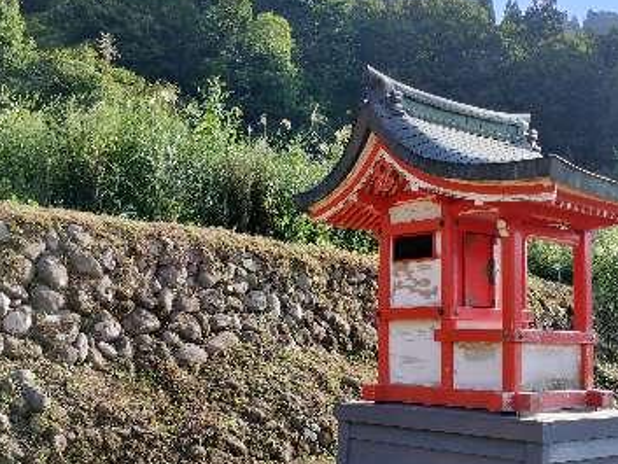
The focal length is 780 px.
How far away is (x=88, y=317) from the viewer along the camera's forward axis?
8.79 metres

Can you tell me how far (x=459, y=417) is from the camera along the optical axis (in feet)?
13.6

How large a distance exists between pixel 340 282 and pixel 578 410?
23.2ft

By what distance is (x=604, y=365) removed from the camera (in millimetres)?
13608

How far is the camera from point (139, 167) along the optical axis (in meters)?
11.5

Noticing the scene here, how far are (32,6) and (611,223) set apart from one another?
4327cm

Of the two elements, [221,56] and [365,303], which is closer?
[365,303]

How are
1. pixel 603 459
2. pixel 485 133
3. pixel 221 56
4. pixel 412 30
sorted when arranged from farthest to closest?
pixel 412 30
pixel 221 56
pixel 485 133
pixel 603 459

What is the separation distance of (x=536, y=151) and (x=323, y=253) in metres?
6.39

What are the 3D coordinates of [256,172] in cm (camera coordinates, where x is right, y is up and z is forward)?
(-82, 93, 1228)

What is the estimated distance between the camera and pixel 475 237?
4.58m

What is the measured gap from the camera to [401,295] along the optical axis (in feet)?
15.4

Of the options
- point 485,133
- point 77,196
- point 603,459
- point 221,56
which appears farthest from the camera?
point 221,56

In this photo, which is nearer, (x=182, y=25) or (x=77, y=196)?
(x=77, y=196)

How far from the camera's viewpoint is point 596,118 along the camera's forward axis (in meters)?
41.1

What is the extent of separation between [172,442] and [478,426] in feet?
16.5

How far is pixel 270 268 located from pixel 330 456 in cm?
264

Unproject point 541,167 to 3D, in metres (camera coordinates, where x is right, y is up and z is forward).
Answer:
(1.12, 0.31, 3.72)

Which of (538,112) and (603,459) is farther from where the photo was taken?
(538,112)

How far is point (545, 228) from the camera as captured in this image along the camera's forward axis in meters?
4.53

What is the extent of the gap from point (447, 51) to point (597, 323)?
30.1 m

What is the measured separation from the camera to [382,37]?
140 ft

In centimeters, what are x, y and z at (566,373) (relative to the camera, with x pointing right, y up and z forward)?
(151, -83, 452)
